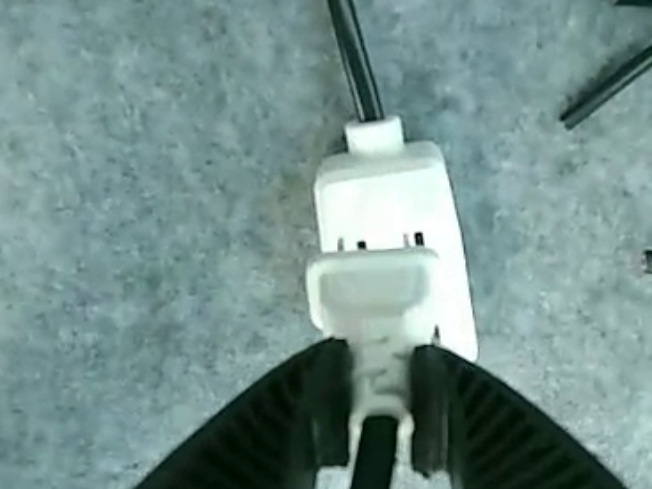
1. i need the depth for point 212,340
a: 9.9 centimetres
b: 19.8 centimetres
b: 19.8 centimetres
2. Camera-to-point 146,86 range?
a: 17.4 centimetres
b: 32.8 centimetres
a: 17.4 centimetres
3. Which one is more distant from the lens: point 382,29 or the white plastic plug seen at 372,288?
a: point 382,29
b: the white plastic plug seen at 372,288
a: point 382,29
